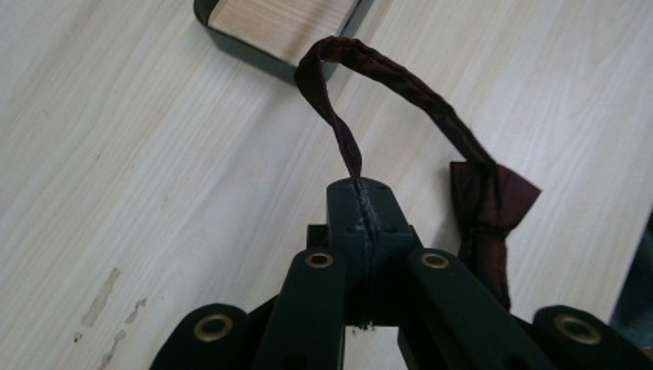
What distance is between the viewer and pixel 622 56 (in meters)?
0.236

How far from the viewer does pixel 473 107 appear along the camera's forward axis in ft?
0.758

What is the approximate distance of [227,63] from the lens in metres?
0.239

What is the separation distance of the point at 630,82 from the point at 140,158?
1.132 feet

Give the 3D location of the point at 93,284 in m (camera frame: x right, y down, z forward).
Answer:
(-0.150, 0.065, 0.214)

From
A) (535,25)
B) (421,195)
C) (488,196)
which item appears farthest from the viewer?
(535,25)

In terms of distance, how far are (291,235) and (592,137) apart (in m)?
0.214

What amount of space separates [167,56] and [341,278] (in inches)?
9.39

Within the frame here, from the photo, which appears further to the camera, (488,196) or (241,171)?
(241,171)

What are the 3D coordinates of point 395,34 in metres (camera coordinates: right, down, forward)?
(0.051, -0.109, 0.242)

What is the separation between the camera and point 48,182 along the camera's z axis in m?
0.226

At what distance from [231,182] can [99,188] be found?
9.1 cm

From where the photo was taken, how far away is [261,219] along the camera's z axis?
21.9cm

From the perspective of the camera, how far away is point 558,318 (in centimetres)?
5.8

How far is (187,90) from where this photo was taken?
23.6cm

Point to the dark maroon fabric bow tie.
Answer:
(485, 208)

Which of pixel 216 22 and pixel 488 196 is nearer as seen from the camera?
pixel 488 196

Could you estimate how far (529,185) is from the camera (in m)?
0.203
